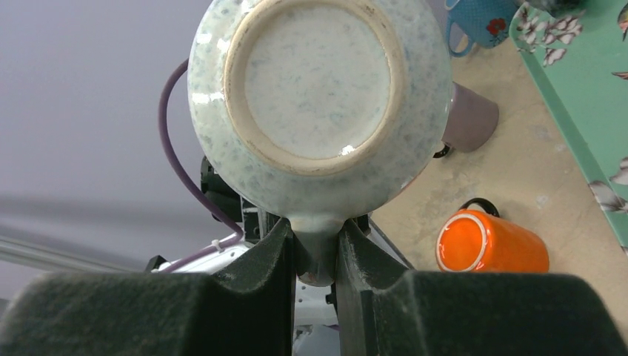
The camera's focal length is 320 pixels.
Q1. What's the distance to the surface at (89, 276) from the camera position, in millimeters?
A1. It's 35 millimeters away.

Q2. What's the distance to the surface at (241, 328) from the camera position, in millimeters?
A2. It's 31 millimeters away.

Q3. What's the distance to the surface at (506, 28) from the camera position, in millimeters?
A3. It's 511 millimeters away.

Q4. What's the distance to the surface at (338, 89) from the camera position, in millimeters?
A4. It's 89 millimeters away.

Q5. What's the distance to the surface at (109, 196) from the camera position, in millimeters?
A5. It's 633 millimeters away.

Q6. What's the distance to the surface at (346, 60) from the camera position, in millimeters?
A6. It's 88 millimeters away.

